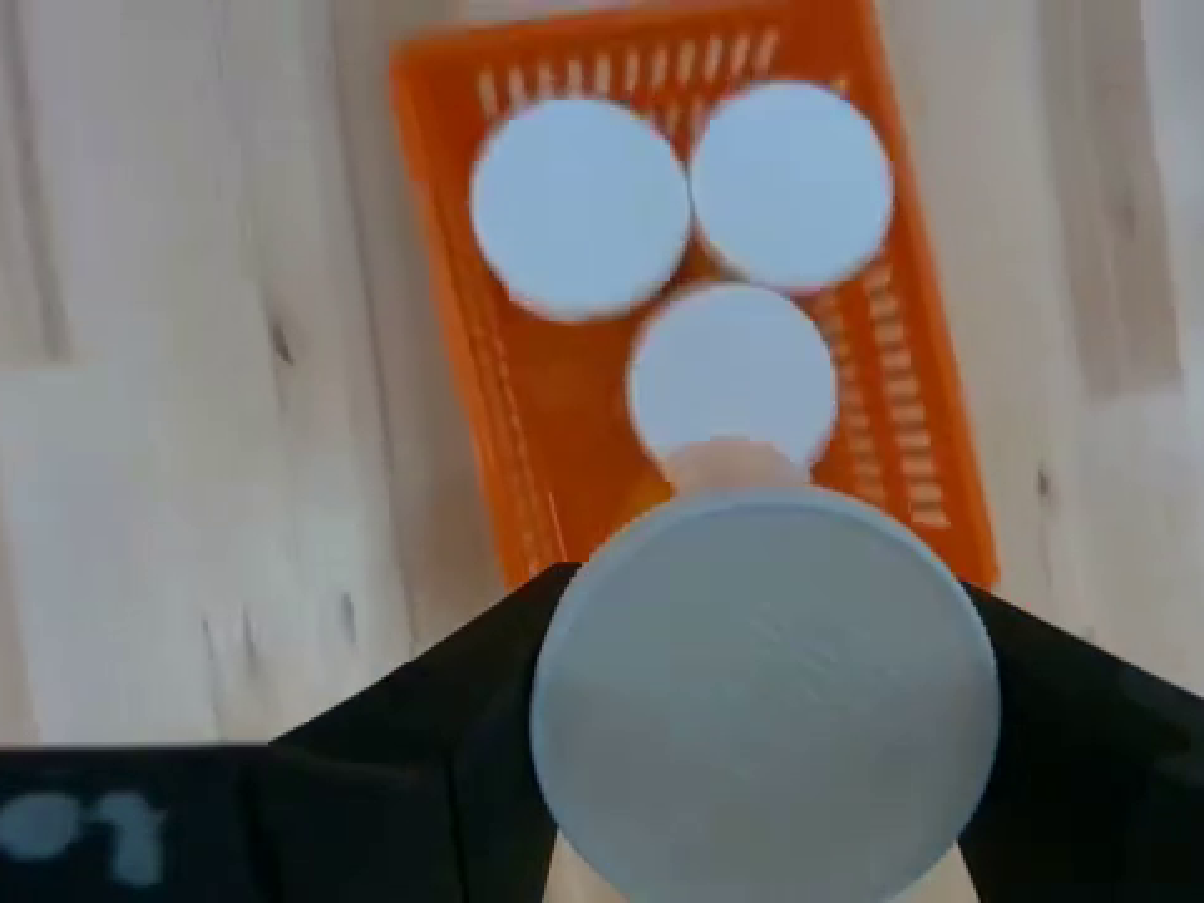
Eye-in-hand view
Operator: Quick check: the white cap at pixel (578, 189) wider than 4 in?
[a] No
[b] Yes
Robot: [a]
